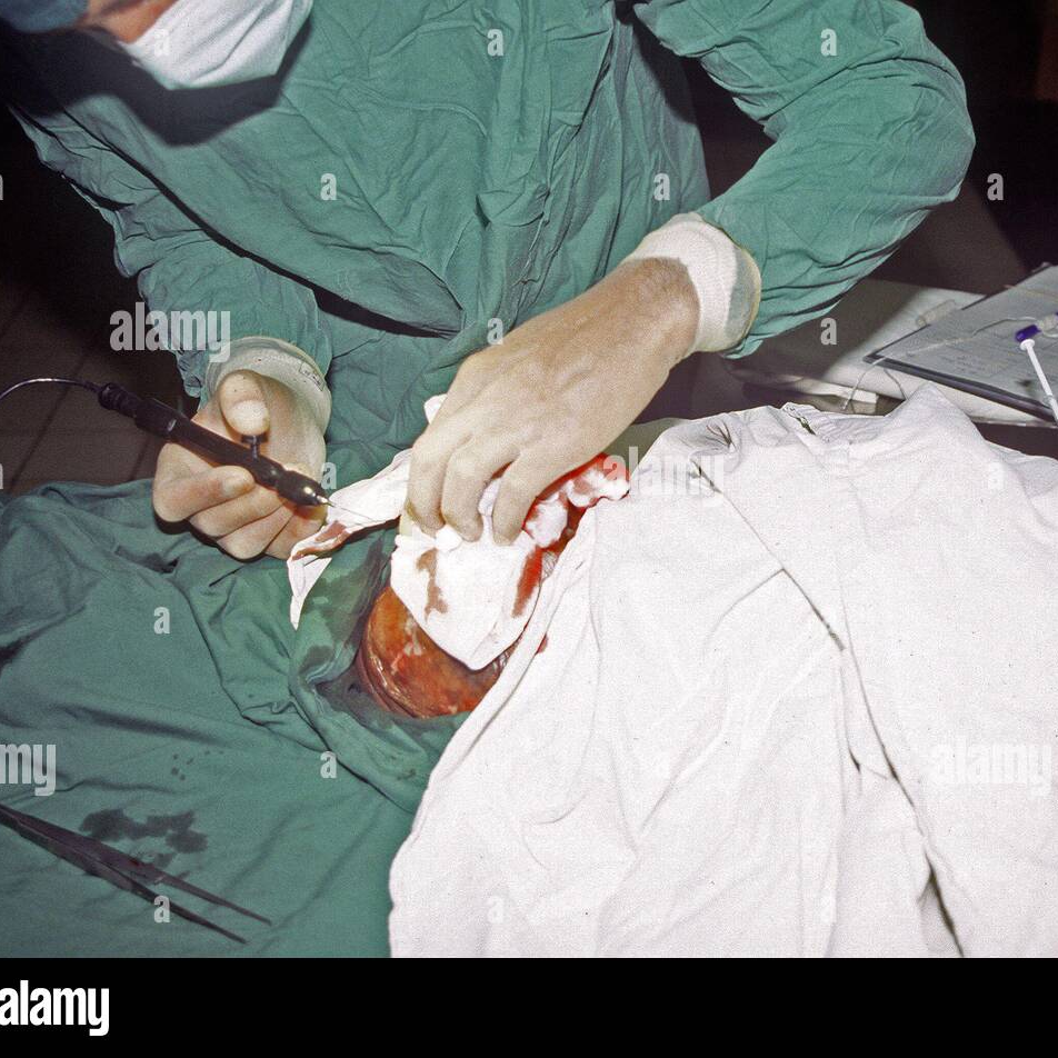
longest side of the electrocautery pen at (210, 446): 5.3 in
the electrocautery pen at (210, 446) est. width: 0.5 in
sensor-to-white sleeve cuff at (710, 278) distance: 23.9 in
